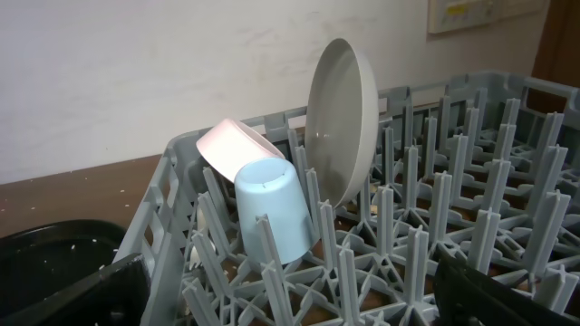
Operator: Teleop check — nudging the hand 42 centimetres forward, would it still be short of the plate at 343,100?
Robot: Nope.
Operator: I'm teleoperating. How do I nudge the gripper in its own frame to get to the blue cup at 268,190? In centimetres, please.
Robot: 1.7 to the left, then 5.5 down, then 14.7 forward
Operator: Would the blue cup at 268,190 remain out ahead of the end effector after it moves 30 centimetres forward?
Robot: Nope.
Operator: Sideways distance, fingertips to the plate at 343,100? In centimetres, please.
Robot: 6.0 to the right
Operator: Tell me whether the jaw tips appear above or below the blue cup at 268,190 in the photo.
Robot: Below.
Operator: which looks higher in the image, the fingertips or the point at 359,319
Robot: The fingertips.
